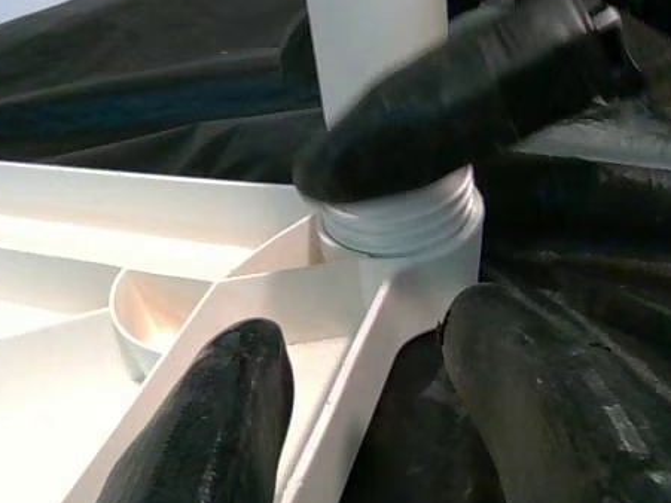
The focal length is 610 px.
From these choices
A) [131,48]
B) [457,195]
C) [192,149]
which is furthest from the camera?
[131,48]

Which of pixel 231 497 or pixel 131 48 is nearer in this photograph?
pixel 231 497

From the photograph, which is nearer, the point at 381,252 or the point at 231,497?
the point at 231,497

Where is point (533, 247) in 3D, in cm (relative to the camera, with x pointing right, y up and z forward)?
(6.4, 0.1, 20.0)

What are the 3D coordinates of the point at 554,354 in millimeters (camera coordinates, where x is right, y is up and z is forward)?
(26, -12, 73)

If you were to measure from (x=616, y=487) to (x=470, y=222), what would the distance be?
12.0 centimetres

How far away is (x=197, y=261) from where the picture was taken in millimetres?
216

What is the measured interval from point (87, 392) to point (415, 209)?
0.113 meters

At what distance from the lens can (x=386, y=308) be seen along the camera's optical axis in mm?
163

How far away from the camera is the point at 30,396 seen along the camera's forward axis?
18.2cm

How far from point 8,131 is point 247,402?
0.332 m

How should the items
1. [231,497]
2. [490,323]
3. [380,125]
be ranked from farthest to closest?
[380,125] → [490,323] → [231,497]

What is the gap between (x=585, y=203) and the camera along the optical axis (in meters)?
0.209

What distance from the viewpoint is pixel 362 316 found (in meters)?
0.184

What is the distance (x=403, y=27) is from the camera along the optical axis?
0.452 ft

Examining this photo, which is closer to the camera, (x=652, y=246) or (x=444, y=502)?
(x=444, y=502)

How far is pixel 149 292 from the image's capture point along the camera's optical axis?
19.0 centimetres

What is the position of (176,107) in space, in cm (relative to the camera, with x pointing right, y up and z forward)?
(-8.5, 7.6, 32.3)

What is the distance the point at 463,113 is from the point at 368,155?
0.023m

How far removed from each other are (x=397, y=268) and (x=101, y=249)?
0.123 meters

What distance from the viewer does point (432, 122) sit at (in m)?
0.128

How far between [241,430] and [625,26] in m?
0.110

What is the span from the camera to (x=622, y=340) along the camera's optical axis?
6.60 inches
